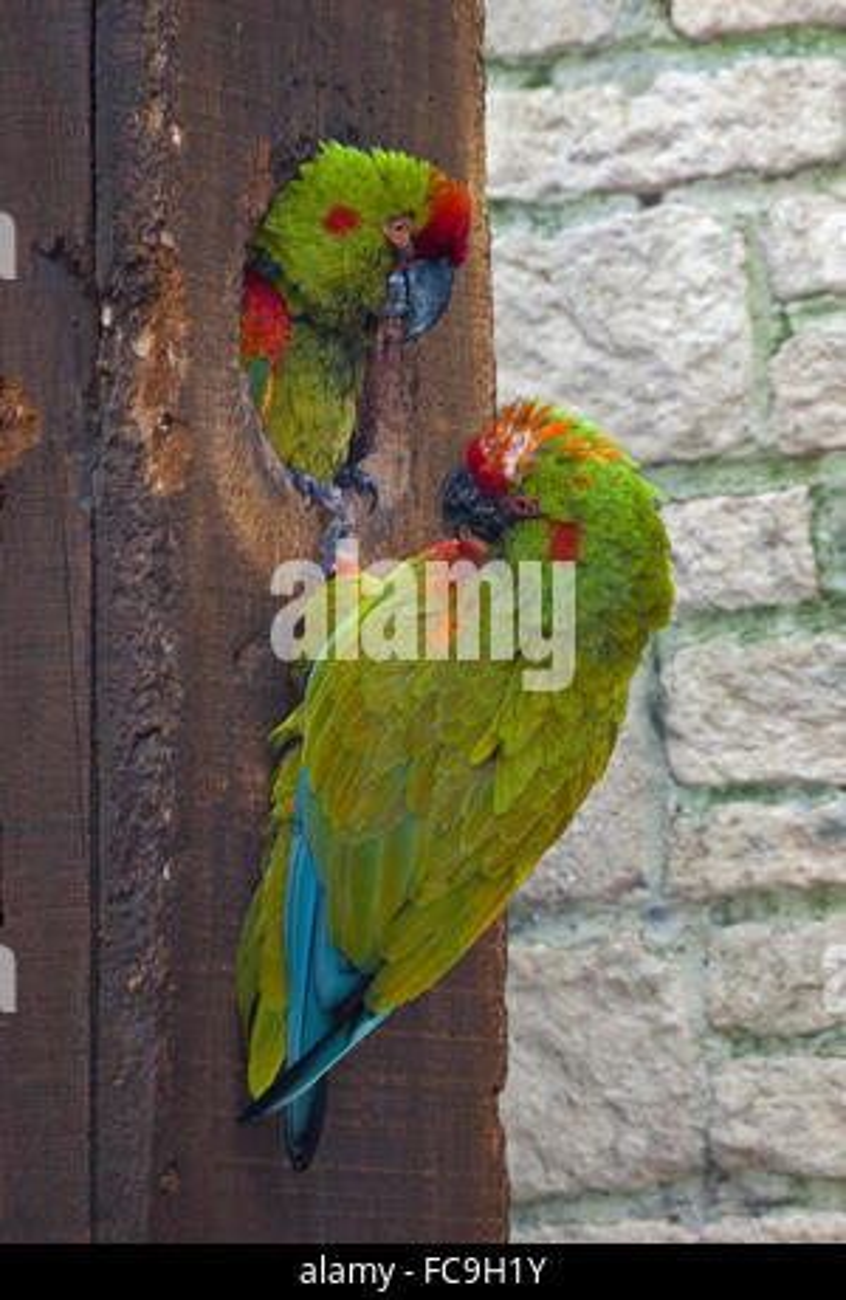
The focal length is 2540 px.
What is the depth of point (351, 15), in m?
1.480
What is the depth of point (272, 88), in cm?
143.9
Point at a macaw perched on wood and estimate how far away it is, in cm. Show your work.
Position in the image: (441, 759)
Edges: (249, 1115), (604, 438)
Span in the image = √((604 − 249)² + (1115 − 438)²) = 764 px
True span ≈ 41.0 cm
Distance = focal length × true span ÷ span in the image = 2540 × 41.0 ÷ 764 = 136.3 cm
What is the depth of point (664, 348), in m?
1.958
